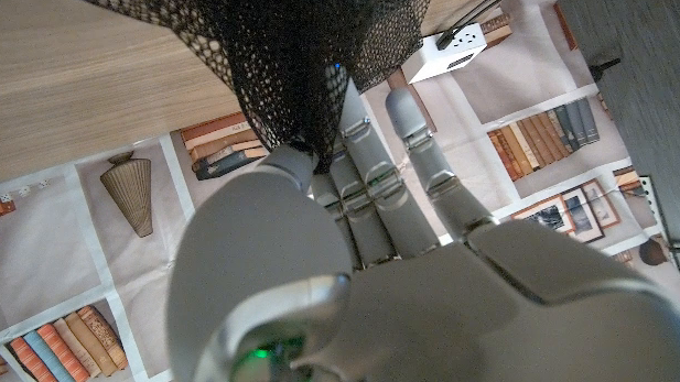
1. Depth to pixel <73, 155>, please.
approximately 37.3 cm
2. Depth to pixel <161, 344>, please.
approximately 37.9 cm
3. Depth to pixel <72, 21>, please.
approximately 20.7 cm
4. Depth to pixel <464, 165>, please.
approximately 49.3 cm
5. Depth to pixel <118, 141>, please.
approximately 38.3 cm
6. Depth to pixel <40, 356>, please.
approximately 35.4 cm
